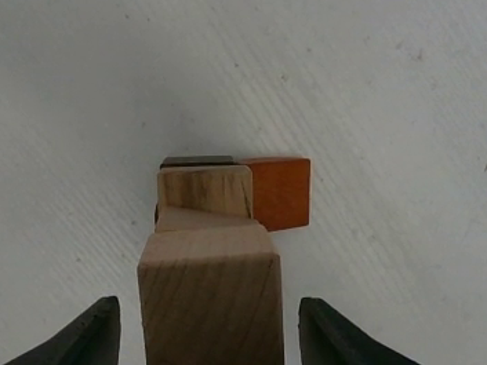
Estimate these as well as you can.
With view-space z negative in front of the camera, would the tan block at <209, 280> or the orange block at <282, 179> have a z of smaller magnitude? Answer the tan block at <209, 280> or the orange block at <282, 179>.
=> the tan block
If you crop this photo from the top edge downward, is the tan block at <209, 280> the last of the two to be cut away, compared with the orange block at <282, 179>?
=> yes
